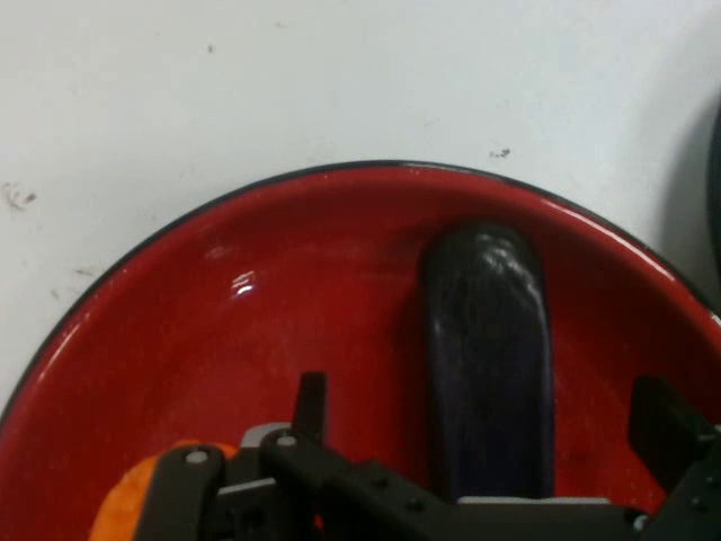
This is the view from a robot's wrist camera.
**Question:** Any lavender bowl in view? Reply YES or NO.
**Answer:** NO

